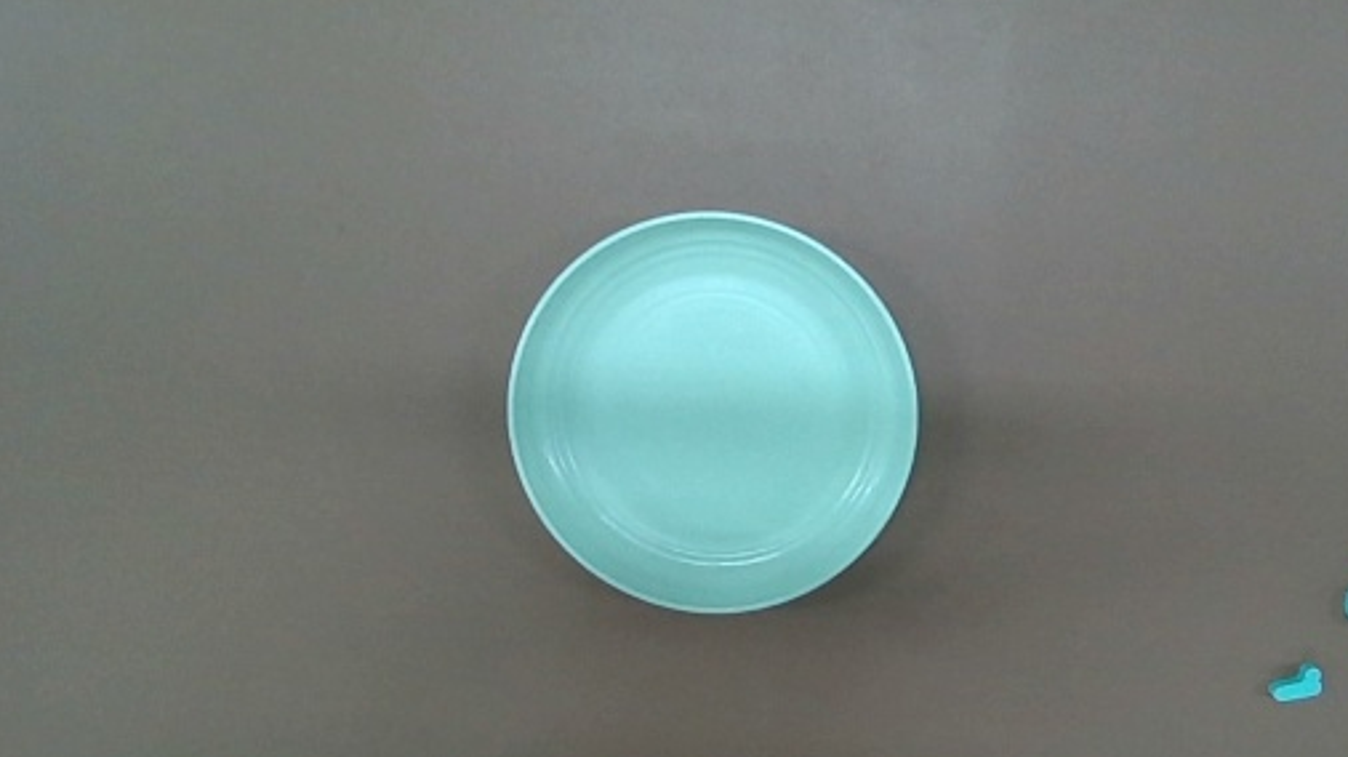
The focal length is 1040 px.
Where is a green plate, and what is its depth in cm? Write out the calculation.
Position in the image: (709, 414)
Endpoints: (507, 414), (917, 414)
Apparent size = 917 − 507 = 410 px
Real size ≈ 19.9 cm
Depth = focal length × real size ÷ apparent size = 1040 × 19.9 ÷ 410 = 50.5 cm
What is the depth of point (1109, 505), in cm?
53.3
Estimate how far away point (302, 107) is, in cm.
49.6
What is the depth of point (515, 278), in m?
0.512
